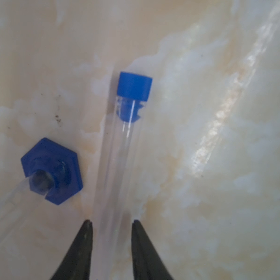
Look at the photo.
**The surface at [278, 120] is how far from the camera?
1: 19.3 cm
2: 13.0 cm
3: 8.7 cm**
3

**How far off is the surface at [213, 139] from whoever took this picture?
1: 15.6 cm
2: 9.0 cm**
2

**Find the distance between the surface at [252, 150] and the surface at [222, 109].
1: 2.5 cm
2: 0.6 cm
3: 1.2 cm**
1

